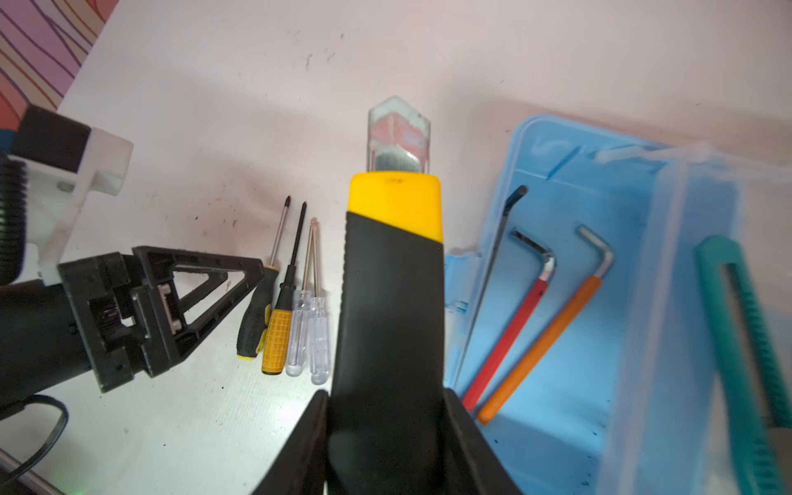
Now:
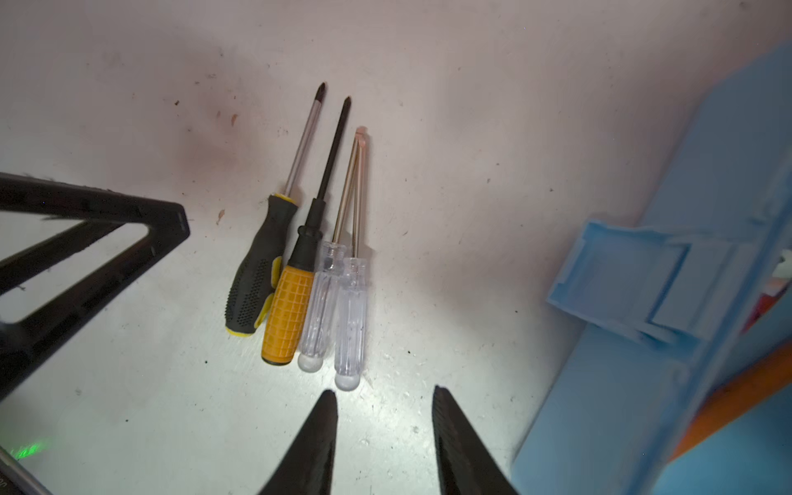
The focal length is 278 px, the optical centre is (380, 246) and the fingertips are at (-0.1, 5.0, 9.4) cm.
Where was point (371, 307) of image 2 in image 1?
[331, 328]
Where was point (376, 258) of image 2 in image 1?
[331, 296]
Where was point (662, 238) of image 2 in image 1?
[469, 258]
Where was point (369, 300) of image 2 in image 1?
[329, 324]
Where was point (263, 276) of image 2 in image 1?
[260, 317]
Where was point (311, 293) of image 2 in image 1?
[291, 324]
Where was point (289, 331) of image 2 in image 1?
[279, 350]
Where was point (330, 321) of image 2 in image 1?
[304, 341]
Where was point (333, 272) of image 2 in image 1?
[304, 308]
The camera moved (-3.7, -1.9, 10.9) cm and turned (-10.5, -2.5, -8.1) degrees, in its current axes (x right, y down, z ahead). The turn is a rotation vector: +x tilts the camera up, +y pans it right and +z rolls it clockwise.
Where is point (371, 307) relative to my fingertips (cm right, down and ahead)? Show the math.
In image 1: (331, 328)
Lens distortion: small, but non-square pixels can throw off triangulation
Depth ≈ 17.6 cm
Right of the camera ≈ -0.6 cm
Down from the camera ≈ 3.6 cm
Offset = (right, down, depth) - fingertips = (-0.6, 3.6, 17.6) - (-0.1, 5.0, 9.4) = (-0.5, -1.4, 8.2) cm
Would closing now pinch that exact spot? no
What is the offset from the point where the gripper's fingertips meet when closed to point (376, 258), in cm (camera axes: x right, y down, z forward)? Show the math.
In image 1: (331, 296)
Lens distortion: small
With the camera's turn undone = (331, 296) rotated by (10.5, 2.5, 8.1) degrees = (341, 238)
Disparity in x = 341 - 376 = -35 px
Pixels from centre = 341 - 380 = -39 px
Depth = (focal length · move right - pixels from centre · move ahead) / disparity = (278 · (-3.7) - (-39) · 10.9) / (-35) = (-1028.6 - (-425.1)) / (-35) = -603.5 / (-35) = 17.2 cm
Right of the camera = (x - centre x) · depth / focal length = (376 - 380) · 17.2 / 278 = -0.2 cm
Down from the camera = (y - centre y) · depth / focal length = (258 - 246) · 17.2 / 278 = 0.7 cm
Offset = (right, down, depth) - fingertips = (-0.2, 0.7, 17.2) - (-0.1, 5.0, 9.4) = (-0.1, -4.3, 7.8) cm
Would closing now pinch that exact spot? no
